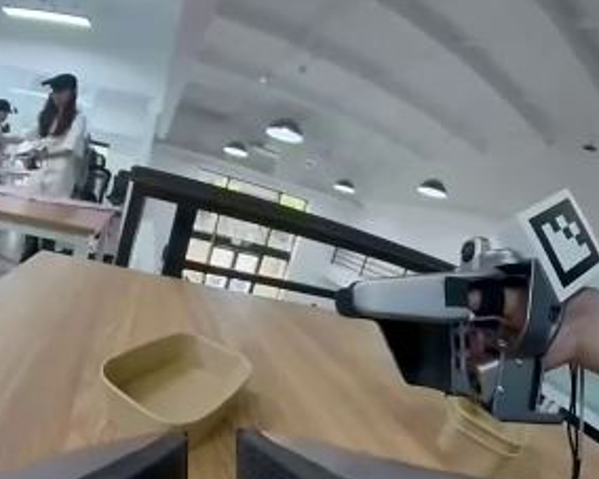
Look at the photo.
proximity winner the surface at (256, 127) vs the container @ (174, 372): The container @ (174, 372)
the surface at (167, 36) depth estimate: 4.19 m
depth reading for the surface at (393, 20): 3.73 m
the surface at (252, 7) depth from viewpoint: 3.85 m
the surface at (93, 266) z-depth: 0.64 m
the surface at (368, 448) depth value: 0.35 m
estimated depth of the surface at (150, 5): 3.78 m
est. distance the surface at (167, 36) to the surface at (256, 127): 2.64 m
